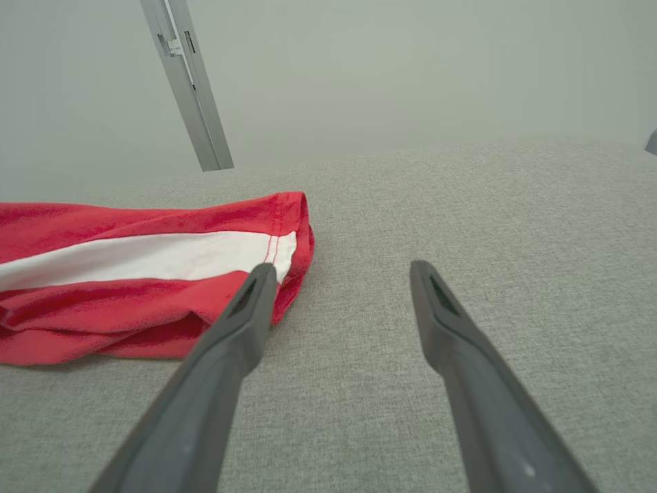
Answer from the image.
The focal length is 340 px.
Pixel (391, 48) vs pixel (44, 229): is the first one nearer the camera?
No

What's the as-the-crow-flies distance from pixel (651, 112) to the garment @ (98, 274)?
98.8 centimeters

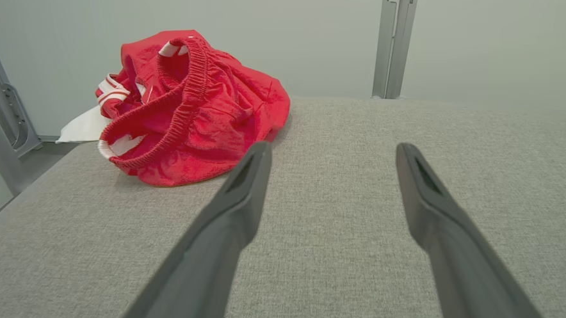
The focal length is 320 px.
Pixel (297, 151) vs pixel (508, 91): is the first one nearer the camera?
Yes

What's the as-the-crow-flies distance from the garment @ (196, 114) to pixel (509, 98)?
77.8 centimeters

